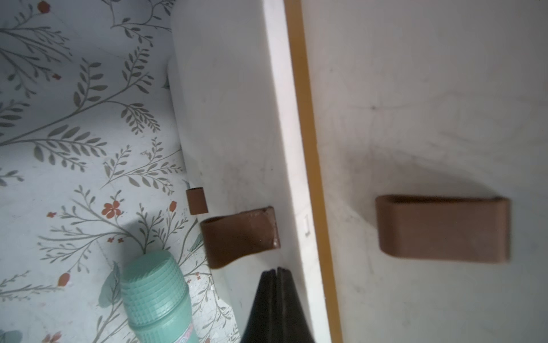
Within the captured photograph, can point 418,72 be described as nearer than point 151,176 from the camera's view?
Yes

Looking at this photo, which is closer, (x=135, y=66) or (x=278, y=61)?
(x=278, y=61)

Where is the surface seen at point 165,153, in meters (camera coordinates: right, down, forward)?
(-0.106, -0.016, 0.189)

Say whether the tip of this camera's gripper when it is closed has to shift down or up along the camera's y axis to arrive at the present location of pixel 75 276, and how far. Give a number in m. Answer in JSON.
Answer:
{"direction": "down", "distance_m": 0.022}

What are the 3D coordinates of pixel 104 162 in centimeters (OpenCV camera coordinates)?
(-13.7, -0.7, 15.5)

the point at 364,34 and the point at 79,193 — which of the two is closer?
the point at 364,34

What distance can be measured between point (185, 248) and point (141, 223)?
0.050 metres

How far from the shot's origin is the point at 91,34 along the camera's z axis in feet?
0.497

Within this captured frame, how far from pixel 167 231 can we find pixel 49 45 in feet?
0.522

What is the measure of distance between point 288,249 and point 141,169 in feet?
0.519

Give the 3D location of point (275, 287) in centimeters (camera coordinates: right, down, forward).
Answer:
(0.1, 4.8, 8.4)

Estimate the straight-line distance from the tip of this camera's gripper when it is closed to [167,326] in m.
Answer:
0.111

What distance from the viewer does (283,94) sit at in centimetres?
7.7

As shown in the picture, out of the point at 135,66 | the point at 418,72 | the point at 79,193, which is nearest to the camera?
the point at 418,72

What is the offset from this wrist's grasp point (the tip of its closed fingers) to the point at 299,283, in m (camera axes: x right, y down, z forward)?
(0.012, -0.003, -0.009)

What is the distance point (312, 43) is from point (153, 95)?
17.1 cm

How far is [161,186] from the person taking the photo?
186mm

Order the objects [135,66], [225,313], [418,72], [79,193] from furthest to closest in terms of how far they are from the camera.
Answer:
1. [225,313]
2. [135,66]
3. [79,193]
4. [418,72]

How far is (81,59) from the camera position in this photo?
14.7 centimetres

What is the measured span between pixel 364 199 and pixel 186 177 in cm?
18.1

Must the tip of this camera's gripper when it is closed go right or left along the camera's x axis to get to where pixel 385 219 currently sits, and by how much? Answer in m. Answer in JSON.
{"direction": "right", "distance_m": 0.041}

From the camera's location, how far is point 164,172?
0.617 feet

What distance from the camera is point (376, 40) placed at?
6.1 cm

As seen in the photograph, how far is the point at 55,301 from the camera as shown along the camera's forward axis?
13.4cm

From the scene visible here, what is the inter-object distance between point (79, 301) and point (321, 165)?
7.85 inches

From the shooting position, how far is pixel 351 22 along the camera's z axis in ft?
0.207

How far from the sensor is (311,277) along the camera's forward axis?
0.087m
